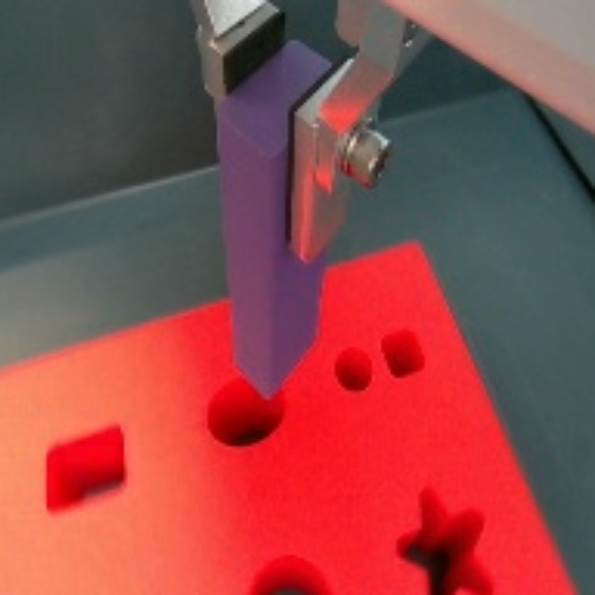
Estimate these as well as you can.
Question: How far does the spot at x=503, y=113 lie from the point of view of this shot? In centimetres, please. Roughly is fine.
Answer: 39

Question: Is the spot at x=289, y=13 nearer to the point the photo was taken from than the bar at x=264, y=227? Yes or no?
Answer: No.

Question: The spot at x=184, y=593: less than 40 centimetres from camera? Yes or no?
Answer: Yes.

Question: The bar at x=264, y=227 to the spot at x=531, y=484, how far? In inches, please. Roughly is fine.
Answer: 8

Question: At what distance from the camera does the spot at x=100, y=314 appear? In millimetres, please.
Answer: 302

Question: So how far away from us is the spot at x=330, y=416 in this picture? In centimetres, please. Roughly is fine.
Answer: 22

